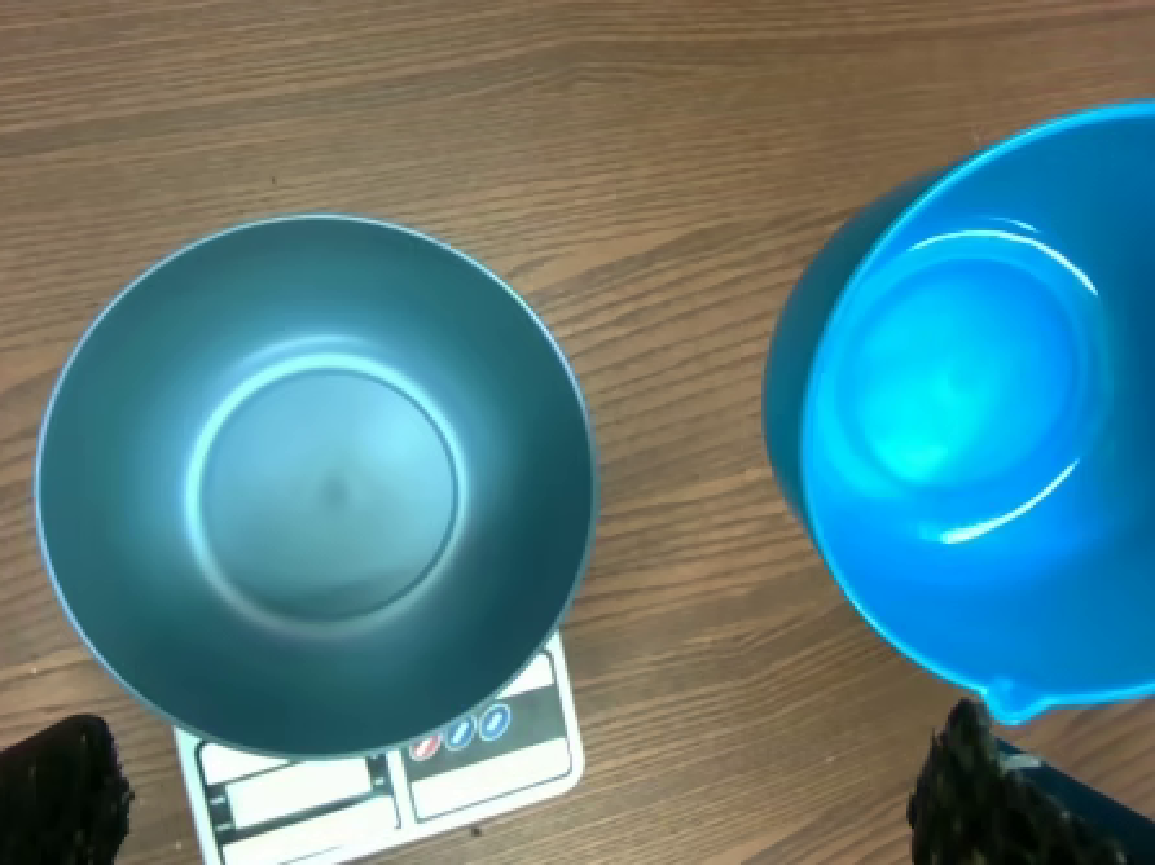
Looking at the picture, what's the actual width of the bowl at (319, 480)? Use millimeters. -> Maybe 167 millimeters.
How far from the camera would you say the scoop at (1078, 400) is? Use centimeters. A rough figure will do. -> Estimated at 16 centimeters.
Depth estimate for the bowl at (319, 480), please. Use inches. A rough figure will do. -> The depth is 12 inches.
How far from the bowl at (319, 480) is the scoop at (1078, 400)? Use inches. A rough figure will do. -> Around 10 inches.
